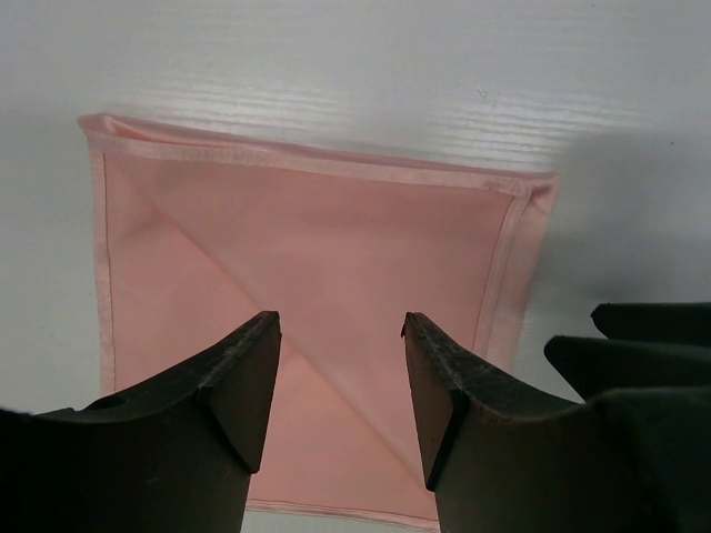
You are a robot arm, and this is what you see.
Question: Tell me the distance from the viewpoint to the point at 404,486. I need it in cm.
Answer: roughly 29.2 cm

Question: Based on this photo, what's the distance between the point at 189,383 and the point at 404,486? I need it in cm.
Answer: roughly 25.0 cm

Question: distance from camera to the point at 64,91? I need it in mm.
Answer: roughly 225 mm

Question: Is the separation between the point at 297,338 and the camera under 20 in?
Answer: yes

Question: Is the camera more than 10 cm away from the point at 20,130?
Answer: yes

